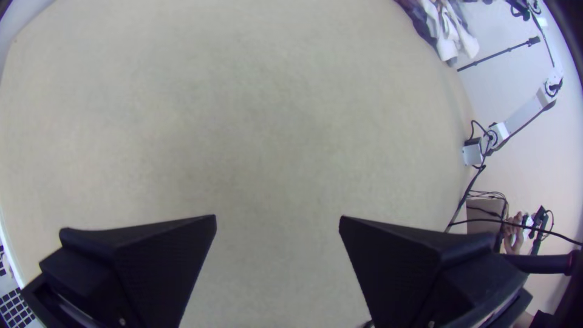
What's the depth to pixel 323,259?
Pixel 323,259 sits about 8.9 in away.

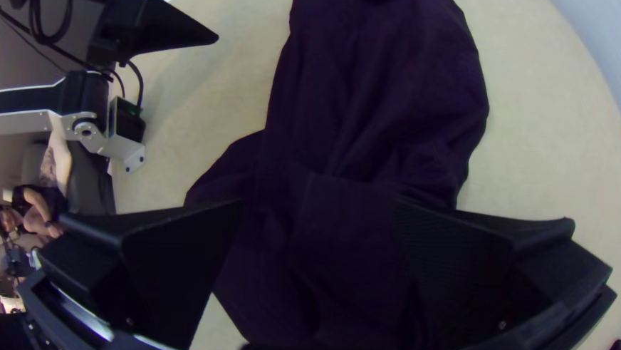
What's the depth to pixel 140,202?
Pixel 140,202 sits about 10.9 in away.

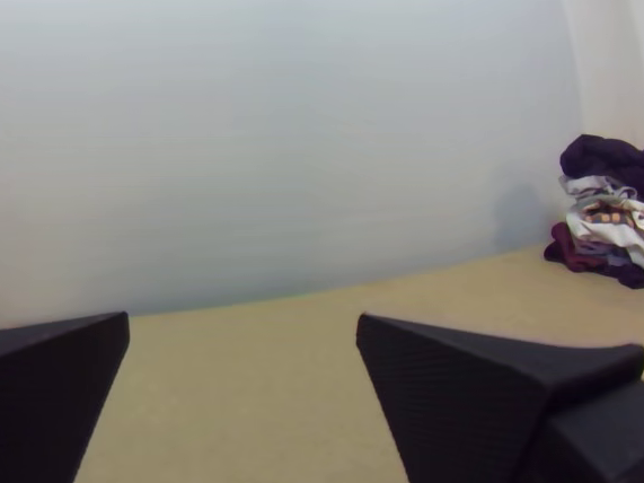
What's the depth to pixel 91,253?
Pixel 91,253 sits about 19.4 in away.

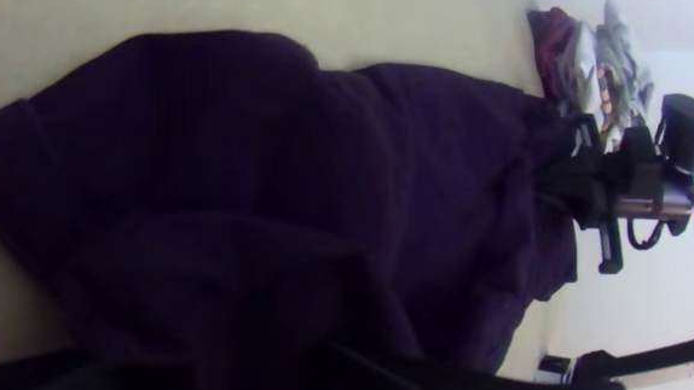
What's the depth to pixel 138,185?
Pixel 138,185 sits about 3.6 in away.

